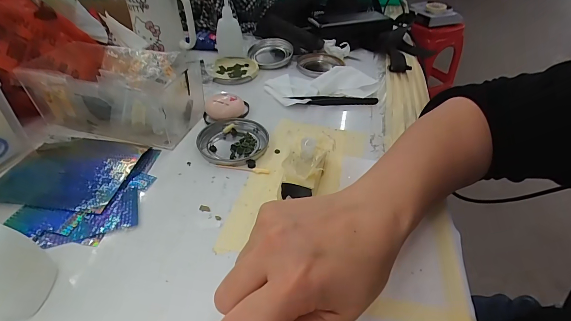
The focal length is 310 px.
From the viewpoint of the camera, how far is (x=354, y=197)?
0.20 metres

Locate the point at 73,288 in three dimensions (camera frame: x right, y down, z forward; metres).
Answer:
(-0.155, 0.093, 0.225)

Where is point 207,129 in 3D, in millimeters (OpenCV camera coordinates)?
(-94, -38, 373)

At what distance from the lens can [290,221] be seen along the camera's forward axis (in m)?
0.17

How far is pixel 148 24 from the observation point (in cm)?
47.0

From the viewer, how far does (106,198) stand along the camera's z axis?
0.949 ft

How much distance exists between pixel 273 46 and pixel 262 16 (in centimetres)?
17.1

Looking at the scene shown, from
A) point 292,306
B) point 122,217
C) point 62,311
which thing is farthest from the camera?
point 122,217

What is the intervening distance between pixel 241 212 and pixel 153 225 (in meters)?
0.08

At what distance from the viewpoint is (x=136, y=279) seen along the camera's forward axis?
0.758 feet

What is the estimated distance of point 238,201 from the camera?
0.966ft

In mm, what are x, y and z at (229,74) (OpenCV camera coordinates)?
(-90, -139, 496)

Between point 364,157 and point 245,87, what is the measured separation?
0.21 metres

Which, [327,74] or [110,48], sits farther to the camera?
[327,74]

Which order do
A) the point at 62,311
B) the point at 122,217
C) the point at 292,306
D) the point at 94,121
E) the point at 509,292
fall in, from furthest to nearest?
the point at 509,292, the point at 94,121, the point at 122,217, the point at 62,311, the point at 292,306

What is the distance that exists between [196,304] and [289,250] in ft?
0.36

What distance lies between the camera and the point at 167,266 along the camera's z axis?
23.9cm

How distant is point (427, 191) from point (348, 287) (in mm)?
102

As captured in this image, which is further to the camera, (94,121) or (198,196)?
(94,121)

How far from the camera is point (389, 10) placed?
77.2cm

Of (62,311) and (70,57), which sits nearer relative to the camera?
(62,311)

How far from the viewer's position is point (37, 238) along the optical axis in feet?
0.83

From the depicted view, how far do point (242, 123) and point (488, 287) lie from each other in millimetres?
1245
